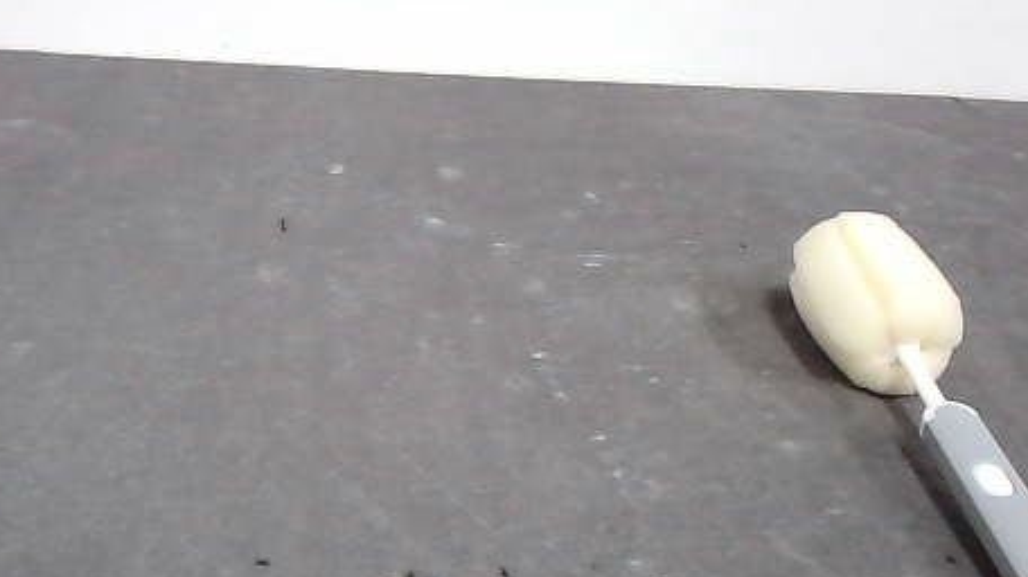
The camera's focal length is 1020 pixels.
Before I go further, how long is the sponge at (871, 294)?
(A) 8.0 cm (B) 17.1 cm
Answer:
A
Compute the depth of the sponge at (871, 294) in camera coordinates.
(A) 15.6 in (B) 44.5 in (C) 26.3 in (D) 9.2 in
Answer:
A
